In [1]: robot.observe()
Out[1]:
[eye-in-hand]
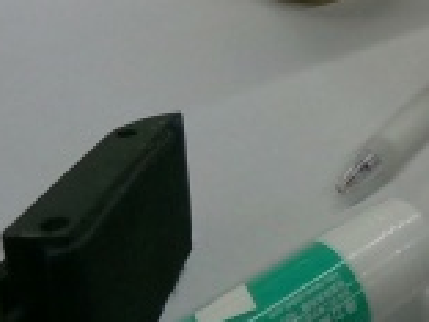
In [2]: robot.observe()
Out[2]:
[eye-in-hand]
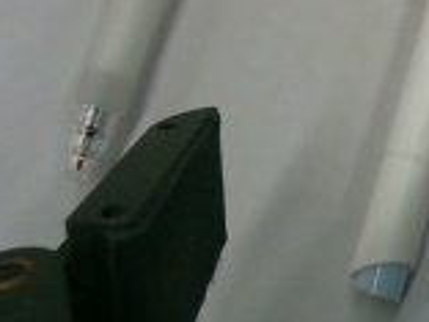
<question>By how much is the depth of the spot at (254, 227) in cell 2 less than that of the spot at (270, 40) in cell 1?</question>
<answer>10.9 centimeters.</answer>
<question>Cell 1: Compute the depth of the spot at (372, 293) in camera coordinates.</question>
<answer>Approximately 14.0 centimeters.</answer>
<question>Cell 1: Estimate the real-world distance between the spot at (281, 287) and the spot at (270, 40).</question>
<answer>Approximately 13.2 centimeters.</answer>
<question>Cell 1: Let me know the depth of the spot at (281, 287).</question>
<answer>Approximately 13.8 centimeters.</answer>
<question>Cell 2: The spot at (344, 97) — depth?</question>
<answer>Approximately 13.7 centimeters.</answer>
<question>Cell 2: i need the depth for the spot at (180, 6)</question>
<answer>Approximately 14.8 centimeters.</answer>
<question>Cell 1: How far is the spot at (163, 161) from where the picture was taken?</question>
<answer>Approximately 8.9 centimeters.</answer>
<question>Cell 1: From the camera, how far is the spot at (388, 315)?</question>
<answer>Approximately 14.6 centimeters.</answer>
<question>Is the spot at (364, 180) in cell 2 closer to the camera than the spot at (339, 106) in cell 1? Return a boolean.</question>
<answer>True</answer>
